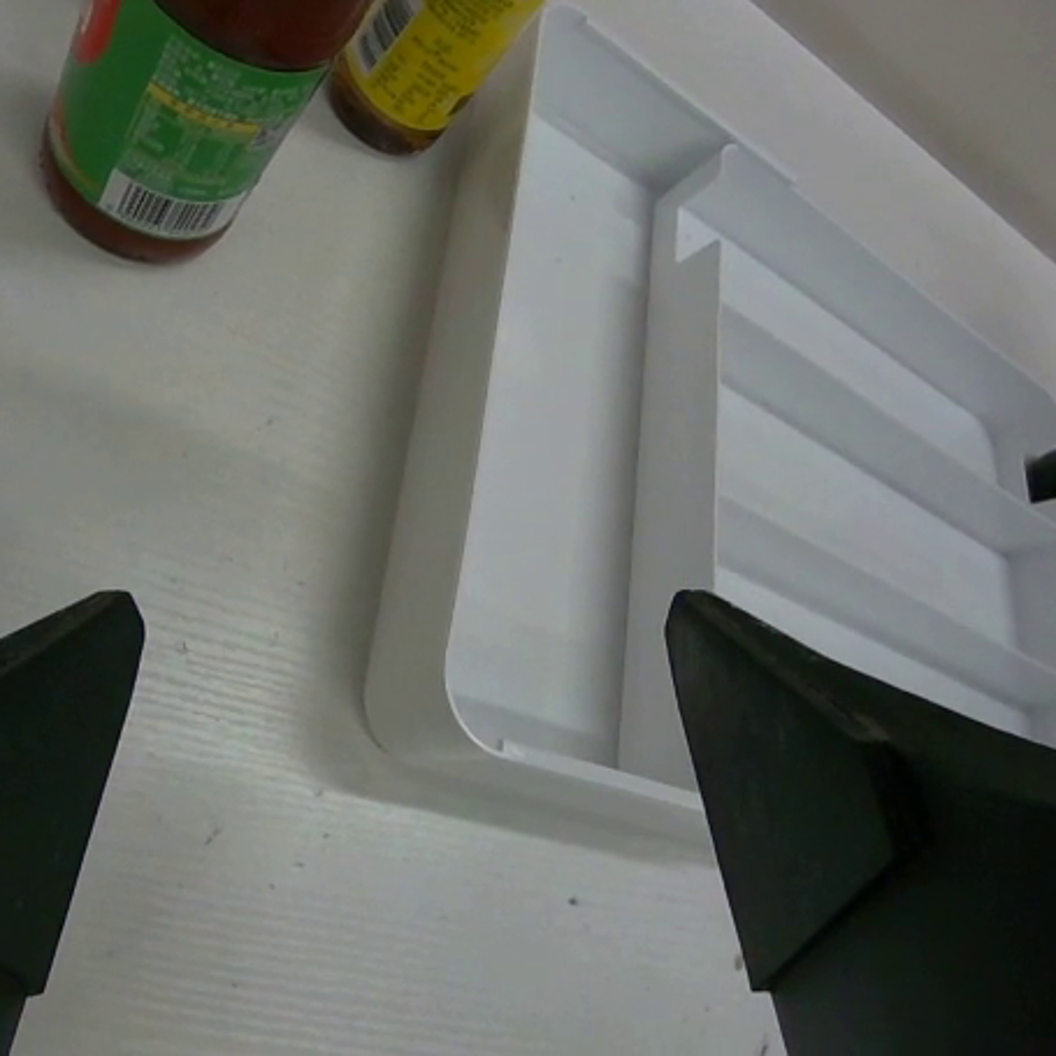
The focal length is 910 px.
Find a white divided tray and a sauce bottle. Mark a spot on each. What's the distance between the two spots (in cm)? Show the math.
White divided tray: at (685, 388), depth ≈ 32.0 cm
Sauce bottle: at (205, 45), depth ≈ 18.1 cm
Difference in the image plane ≈ 14.5 cm
Depth difference = 32.0 − 18.1 = 13.9 cm
Straight-line distance = √(difference in the image plane² + depth difference²) = √(14.5² + 13.9²) = 20.1 cm
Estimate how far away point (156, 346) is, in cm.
24.5
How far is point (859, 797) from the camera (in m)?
0.08
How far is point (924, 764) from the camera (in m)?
0.08
